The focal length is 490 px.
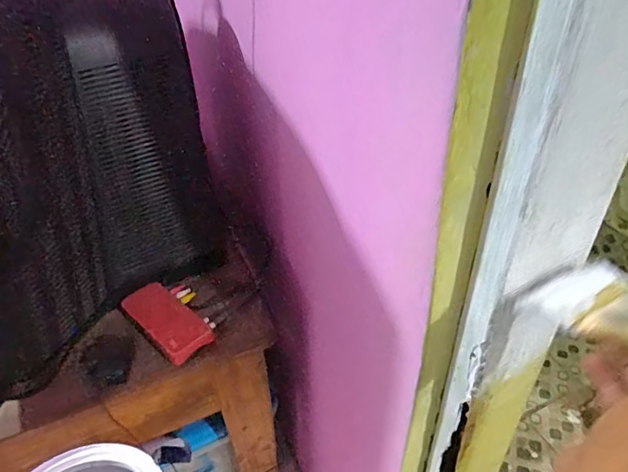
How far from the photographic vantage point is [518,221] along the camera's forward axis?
33.5 cm

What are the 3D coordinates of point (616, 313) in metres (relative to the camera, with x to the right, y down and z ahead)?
(0.201, 0.052, 0.324)

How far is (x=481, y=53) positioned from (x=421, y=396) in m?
0.351

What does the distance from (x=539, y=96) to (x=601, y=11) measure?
0.051m

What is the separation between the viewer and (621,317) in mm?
320

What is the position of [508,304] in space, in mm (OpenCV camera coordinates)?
(154, 54, 386)

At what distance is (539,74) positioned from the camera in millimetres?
283

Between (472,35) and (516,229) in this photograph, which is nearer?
(472,35)

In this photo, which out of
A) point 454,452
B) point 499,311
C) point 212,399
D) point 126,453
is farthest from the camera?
point 212,399

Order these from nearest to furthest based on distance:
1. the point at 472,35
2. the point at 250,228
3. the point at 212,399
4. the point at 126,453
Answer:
the point at 472,35, the point at 126,453, the point at 212,399, the point at 250,228

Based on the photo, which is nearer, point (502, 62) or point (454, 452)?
point (502, 62)

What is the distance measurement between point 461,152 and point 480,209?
0.184ft

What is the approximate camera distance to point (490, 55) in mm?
291

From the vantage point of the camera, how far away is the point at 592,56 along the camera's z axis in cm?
27.0

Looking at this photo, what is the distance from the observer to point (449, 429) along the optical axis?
51.5cm

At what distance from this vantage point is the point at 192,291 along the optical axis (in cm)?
78.1

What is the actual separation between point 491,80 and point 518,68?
0.016 metres

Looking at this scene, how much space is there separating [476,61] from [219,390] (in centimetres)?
64.3

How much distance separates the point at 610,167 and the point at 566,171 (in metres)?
0.042

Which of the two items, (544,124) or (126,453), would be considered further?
(126,453)

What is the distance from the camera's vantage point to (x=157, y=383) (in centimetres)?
70.1

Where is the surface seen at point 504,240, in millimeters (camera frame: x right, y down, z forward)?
(138, 3, 352)

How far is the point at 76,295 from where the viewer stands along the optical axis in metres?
0.793
